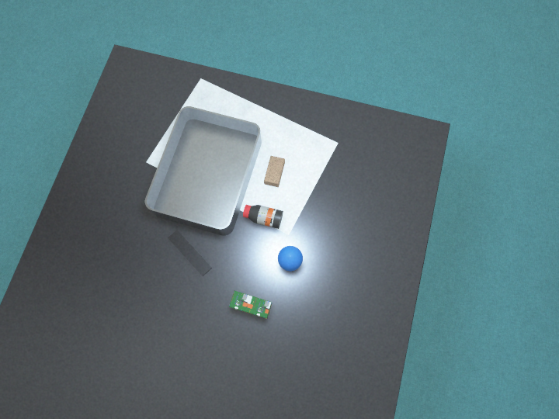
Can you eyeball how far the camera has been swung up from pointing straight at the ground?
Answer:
about 16°
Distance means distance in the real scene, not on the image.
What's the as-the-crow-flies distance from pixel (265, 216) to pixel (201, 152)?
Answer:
about 24 centimetres
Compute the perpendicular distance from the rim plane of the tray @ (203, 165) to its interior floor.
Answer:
about 6 centimetres
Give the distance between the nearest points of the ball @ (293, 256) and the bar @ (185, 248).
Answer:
about 15 centimetres
